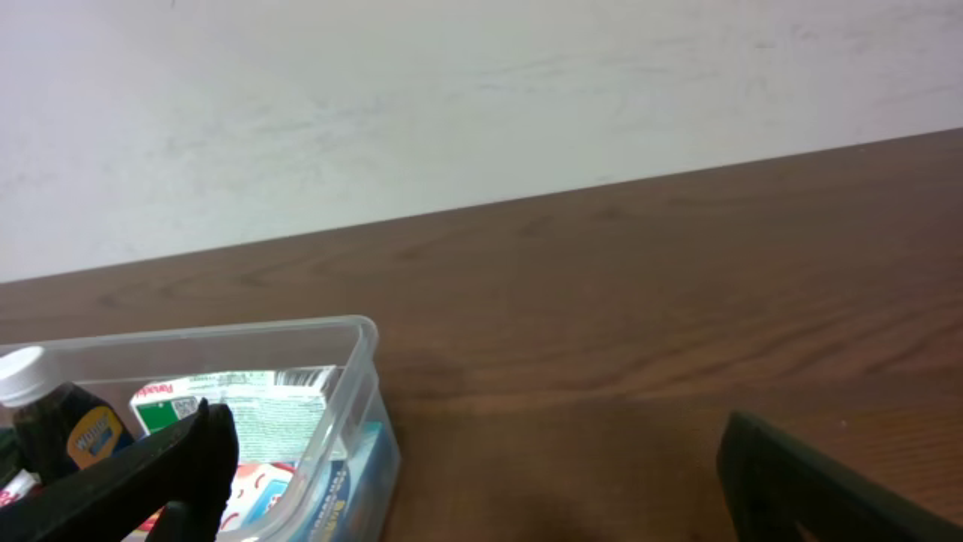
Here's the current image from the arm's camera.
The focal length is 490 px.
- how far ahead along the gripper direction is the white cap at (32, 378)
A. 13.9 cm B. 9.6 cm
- A.
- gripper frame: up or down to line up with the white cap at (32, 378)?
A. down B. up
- A.
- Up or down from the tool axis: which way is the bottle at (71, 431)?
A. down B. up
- A.
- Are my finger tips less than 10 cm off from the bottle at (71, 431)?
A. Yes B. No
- B.
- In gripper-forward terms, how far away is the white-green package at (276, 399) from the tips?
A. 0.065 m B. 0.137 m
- B.
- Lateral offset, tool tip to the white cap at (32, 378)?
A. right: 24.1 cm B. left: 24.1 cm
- B.
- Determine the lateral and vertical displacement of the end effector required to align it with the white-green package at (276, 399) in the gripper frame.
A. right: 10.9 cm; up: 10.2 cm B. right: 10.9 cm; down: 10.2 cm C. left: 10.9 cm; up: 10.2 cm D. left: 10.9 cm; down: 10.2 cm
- D.
